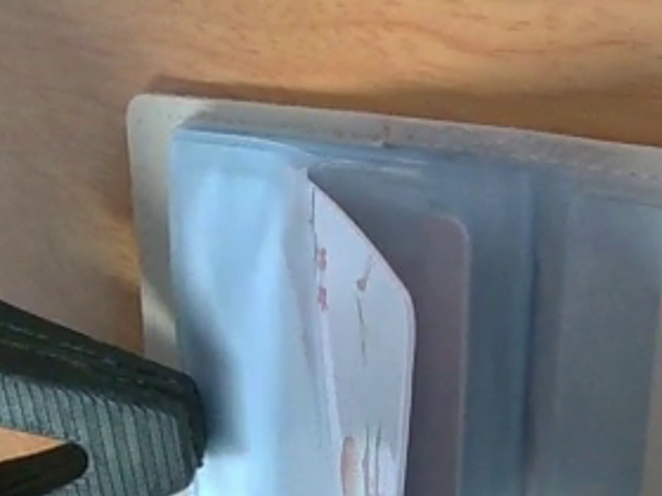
The distance from the camera to point (161,405) is 13.9 centimeters.
Measured from the camera, point (209,251) is 14.8 centimeters away.
Measured from the camera, point (374,428) is 11.5 centimeters away.
As far as I can tell, point (552,8) is 10.4 centimeters from the camera.
The distance between the lens and point (185,159) is 15.1 centimeters.
The estimated depth of point (374,197) from the camera is 12.1 centimeters.
